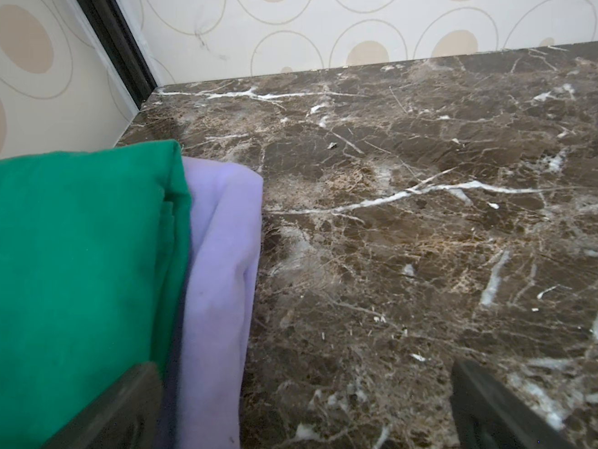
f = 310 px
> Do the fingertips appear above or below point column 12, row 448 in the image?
above
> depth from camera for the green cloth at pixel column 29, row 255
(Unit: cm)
13.8
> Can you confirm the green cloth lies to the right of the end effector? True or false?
false
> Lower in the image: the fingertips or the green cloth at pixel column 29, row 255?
the fingertips
